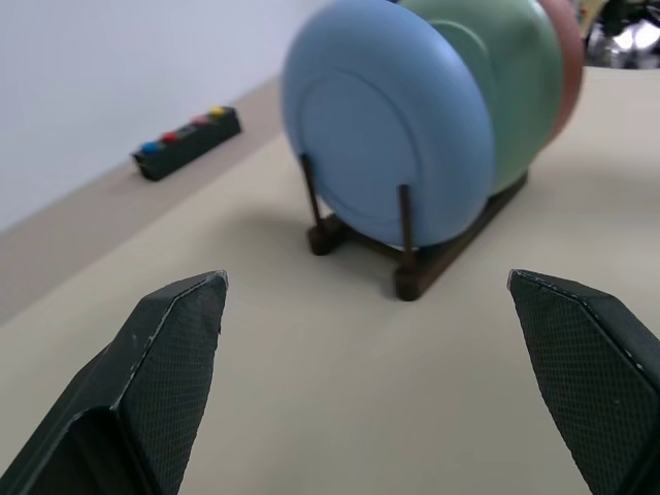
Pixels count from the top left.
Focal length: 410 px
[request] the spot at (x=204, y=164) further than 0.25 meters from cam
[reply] Yes
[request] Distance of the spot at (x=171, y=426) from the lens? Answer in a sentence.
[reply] Looking through the camera, the spot at (x=171, y=426) is about 0.068 meters away.
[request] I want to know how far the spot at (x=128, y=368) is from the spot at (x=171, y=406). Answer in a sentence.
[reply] The real-world distance between the spot at (x=128, y=368) and the spot at (x=171, y=406) is approximately 0.013 meters.
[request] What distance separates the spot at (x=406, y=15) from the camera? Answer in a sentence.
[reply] The range from the camera to the spot at (x=406, y=15) is 0.225 meters.
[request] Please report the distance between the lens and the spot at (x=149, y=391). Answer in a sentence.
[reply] The spot at (x=149, y=391) appears at a camera distance of 0.062 meters.
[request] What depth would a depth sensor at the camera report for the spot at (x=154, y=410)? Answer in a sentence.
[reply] The spot at (x=154, y=410) appears at a camera distance of 0.063 meters.
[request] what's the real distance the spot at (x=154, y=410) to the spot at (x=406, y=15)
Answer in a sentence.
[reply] The direct distance between the spot at (x=154, y=410) and the spot at (x=406, y=15) works out to 0.237 meters.
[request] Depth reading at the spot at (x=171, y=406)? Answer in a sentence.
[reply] In this image, the depth of the spot at (x=171, y=406) is roughly 0.069 meters.
